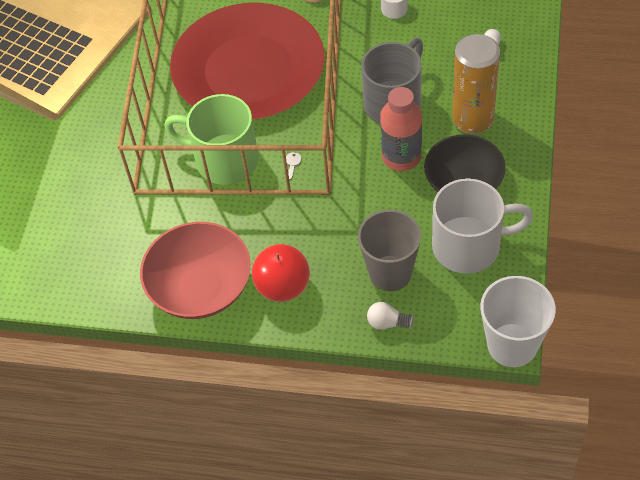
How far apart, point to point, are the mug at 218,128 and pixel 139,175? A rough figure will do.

approximately 0.1 m

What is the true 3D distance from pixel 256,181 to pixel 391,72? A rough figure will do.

approximately 0.2 m

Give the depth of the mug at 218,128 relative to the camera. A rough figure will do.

approximately 1.5 m

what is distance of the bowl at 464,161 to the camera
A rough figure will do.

approximately 1.5 m

